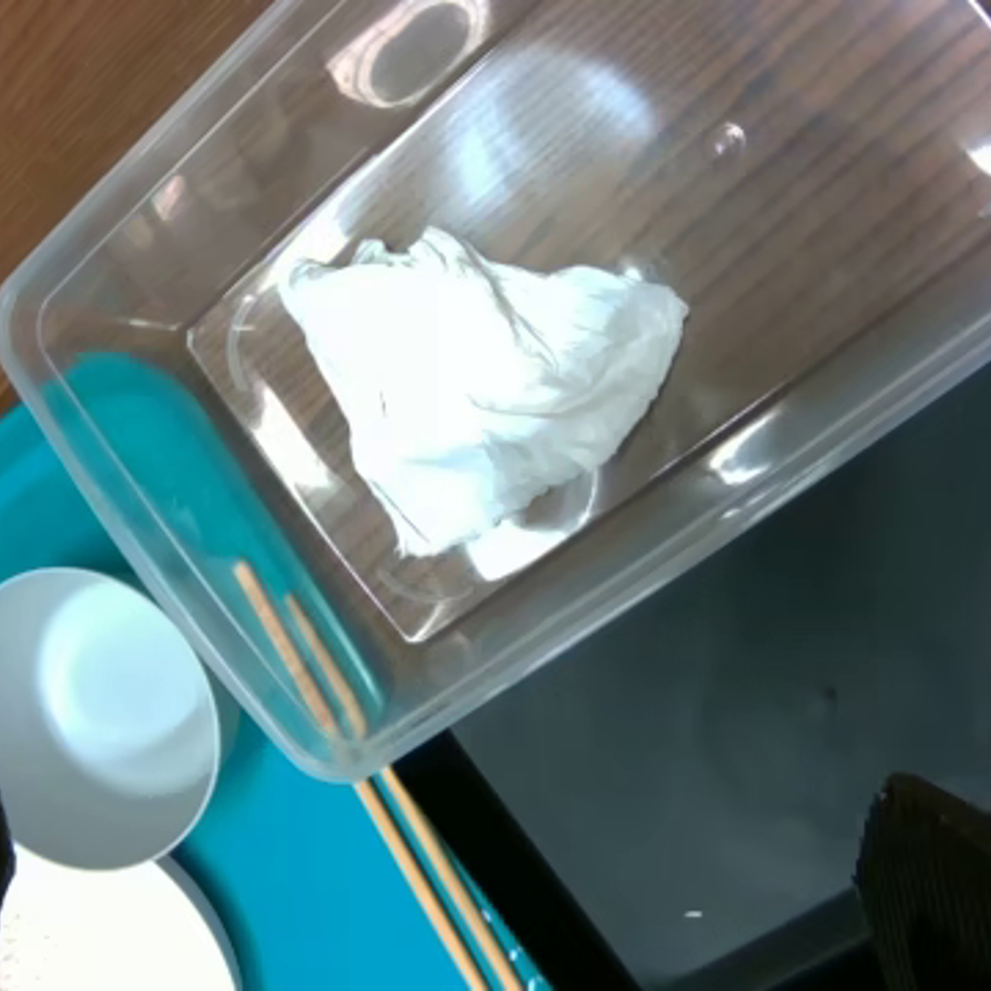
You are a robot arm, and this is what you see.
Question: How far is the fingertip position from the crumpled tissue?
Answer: 226 mm.

